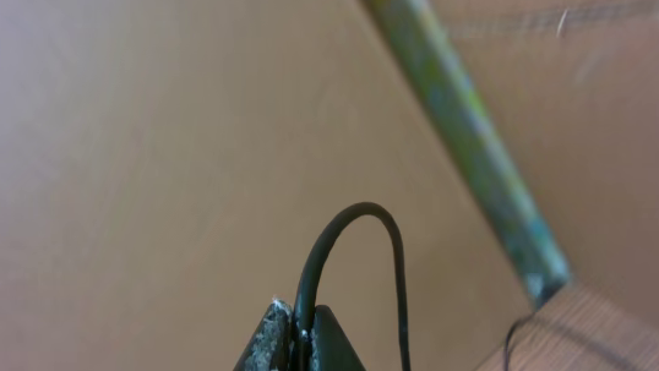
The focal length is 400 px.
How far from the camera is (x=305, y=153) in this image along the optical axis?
409 millimetres

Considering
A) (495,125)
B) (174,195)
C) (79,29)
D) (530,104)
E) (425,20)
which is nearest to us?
(79,29)

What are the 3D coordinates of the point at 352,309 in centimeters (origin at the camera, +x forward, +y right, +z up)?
(48.6, 2.7, -15.0)

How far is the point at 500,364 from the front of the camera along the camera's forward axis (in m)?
0.589

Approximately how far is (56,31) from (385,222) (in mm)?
367

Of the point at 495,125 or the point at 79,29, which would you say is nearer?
the point at 79,29

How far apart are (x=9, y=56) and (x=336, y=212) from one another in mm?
328

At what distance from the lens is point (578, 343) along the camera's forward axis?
1.805 ft

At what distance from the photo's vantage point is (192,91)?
0.356 m

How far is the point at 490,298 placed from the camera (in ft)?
1.868

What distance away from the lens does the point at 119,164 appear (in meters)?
0.351

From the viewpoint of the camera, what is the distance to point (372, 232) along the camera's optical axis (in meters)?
0.466

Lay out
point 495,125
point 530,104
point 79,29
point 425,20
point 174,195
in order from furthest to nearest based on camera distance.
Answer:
point 495,125
point 425,20
point 530,104
point 174,195
point 79,29

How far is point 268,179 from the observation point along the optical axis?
403 millimetres

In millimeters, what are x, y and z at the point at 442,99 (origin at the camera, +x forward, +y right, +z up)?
(495, 139, 106)

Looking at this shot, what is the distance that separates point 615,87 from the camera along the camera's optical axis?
0.313 meters

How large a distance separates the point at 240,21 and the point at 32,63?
0.578ft

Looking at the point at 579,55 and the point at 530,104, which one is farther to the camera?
the point at 530,104

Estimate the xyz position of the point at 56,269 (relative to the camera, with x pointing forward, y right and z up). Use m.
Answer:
(0.357, -0.255, -0.079)

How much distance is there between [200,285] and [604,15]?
0.414m

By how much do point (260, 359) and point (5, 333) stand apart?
0.425m

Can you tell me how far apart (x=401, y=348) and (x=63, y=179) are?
17.38 inches

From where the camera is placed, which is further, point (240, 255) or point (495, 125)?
point (495, 125)
